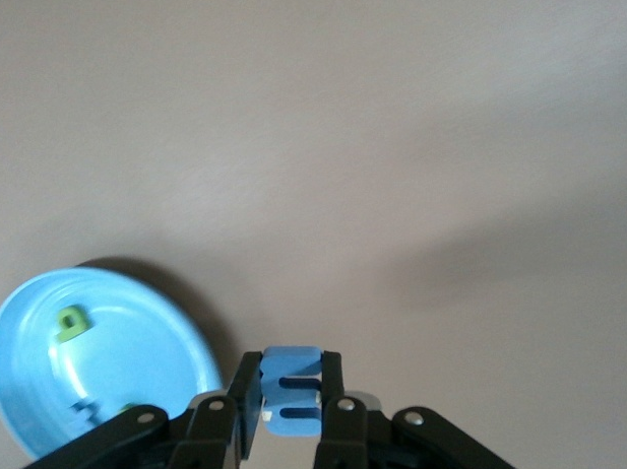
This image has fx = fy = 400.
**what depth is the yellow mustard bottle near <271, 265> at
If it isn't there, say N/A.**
N/A

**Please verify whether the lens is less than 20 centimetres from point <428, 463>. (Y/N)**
Y

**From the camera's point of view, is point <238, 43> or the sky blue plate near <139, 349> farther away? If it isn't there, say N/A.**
The sky blue plate near <139, 349>

